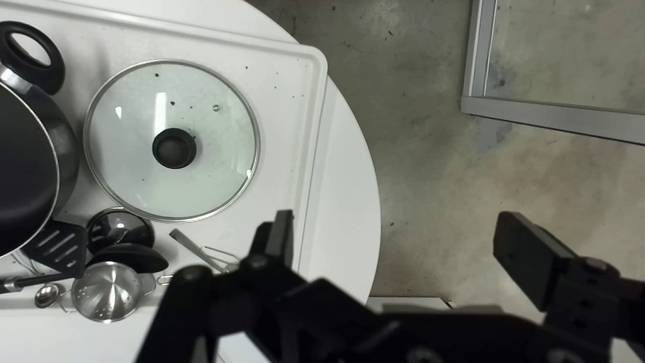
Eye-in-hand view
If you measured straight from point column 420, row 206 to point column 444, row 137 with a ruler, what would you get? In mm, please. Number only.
274
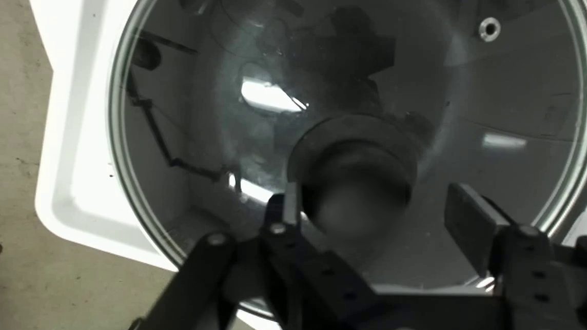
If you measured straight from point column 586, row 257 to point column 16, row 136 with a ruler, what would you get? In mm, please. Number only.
1532
